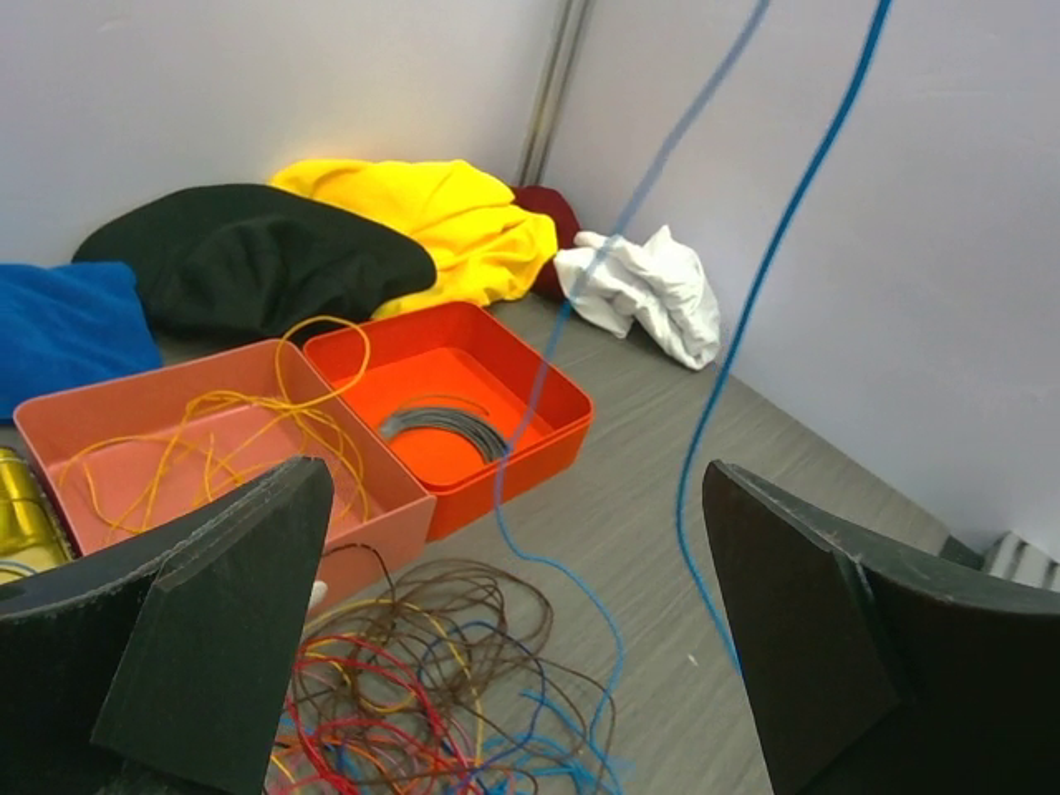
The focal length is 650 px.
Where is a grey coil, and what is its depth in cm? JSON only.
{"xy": [443, 418], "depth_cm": 56.4}
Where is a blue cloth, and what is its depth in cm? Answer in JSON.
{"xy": [75, 327], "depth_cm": 49.2}
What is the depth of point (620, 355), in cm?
72.9
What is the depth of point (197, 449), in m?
0.476
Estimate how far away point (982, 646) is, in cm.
6.1
